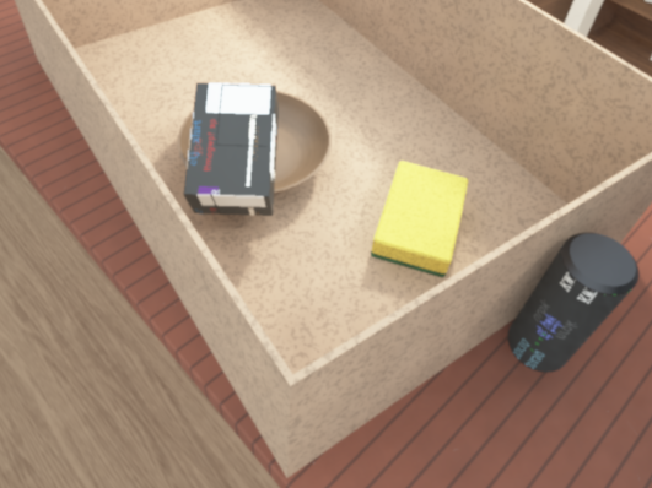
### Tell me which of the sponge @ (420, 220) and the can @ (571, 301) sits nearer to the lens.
the can

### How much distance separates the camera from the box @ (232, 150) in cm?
approx. 50.3 cm

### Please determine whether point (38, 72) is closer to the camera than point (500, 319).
no

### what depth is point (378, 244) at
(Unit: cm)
approx. 53.1 cm

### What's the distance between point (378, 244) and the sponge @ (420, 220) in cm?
approx. 5.0 cm

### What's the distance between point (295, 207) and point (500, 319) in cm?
approx. 22.6 cm

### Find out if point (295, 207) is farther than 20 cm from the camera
yes

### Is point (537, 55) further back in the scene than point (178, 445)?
no

